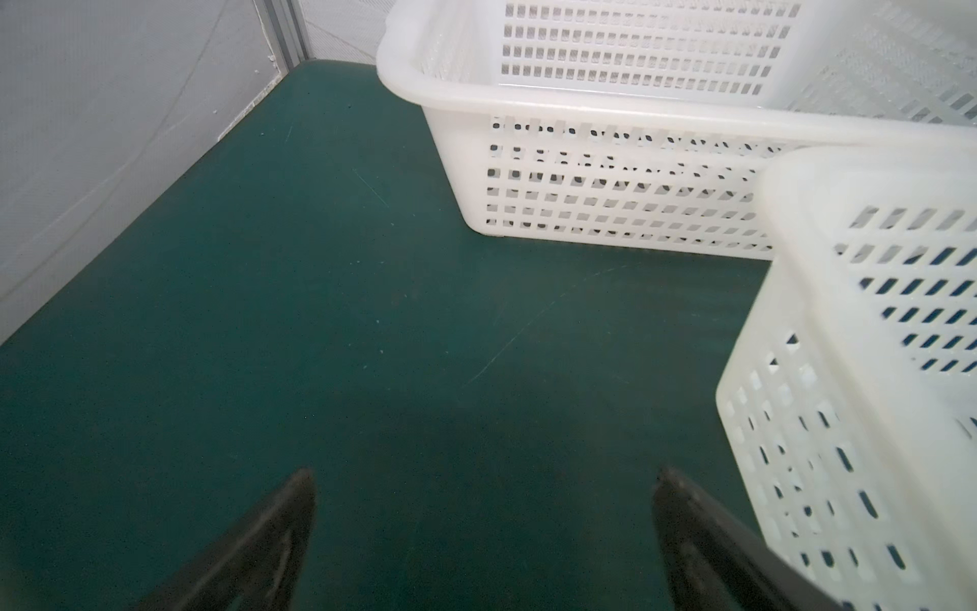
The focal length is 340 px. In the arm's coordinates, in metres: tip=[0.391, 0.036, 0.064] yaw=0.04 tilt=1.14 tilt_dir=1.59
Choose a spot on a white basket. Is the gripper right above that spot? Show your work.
White basket: pixel (846, 395)
Spot straight below the gripper: (478, 519)
Error right in the image ≈ 0.073 m
Error up in the image ≈ 0.008 m
Image right, in the arm's axes = (cos(yaw), sin(yaw)) = (cos(0.04), sin(0.04)) = (0.999, 0.040)
Image up, in the arm's axes = (-sin(yaw), cos(yaw)) = (-0.040, 0.999)
Move = error right * image right + error up * image up = 0.073 * (0.999, 0.040) + 0.008 * (-0.040, 0.999) = (0.073, 0.011) m
New position = tip + move = (0.391, 0.036) + (0.073, 0.011) = (0.464, 0.047) m
Length of the move = sqrt(0.073^2 + 0.011^2) = 0.074 m
Lined up (within 0.02 m)? 0.074 >= 0.02, so no
